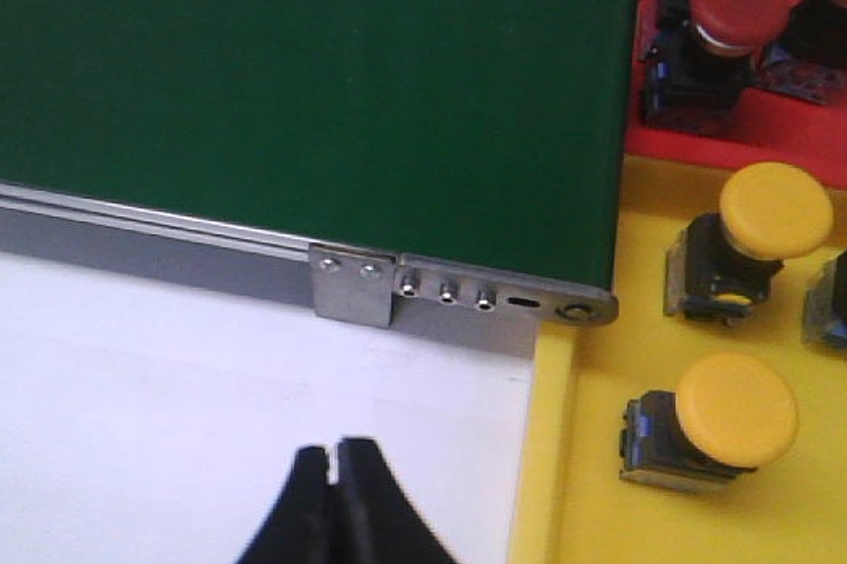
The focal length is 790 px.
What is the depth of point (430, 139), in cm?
30.9
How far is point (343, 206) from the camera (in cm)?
29.9
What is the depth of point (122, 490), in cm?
32.9
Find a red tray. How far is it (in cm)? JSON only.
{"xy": [778, 128], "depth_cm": 38.2}
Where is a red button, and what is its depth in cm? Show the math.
Pixel: (739, 4)
Edge pixels: (691, 8), (788, 8)
Size in pixels = 788 - 691 = 97 px
Actual size: about 3.7 cm
Depth = focal length * actual size / size in pixels = 790 * 3.7 / 97 = 30.1 cm
